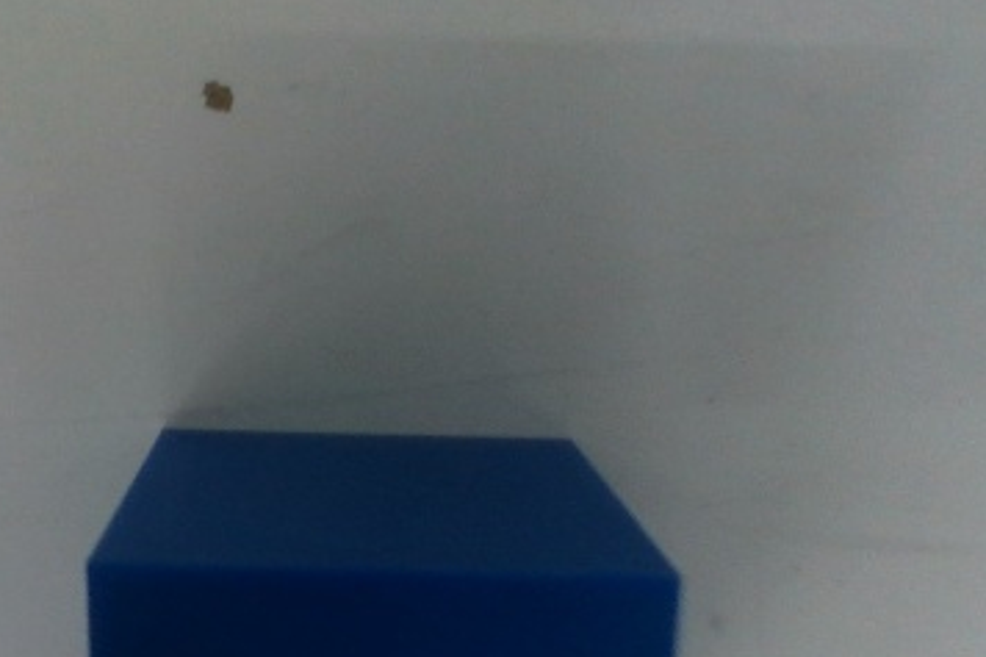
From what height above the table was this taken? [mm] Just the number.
155
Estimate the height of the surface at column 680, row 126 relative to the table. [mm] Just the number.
0
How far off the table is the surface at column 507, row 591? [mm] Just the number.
47
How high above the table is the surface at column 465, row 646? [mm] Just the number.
47
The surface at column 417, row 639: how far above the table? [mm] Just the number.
47
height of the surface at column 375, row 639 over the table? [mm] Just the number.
47
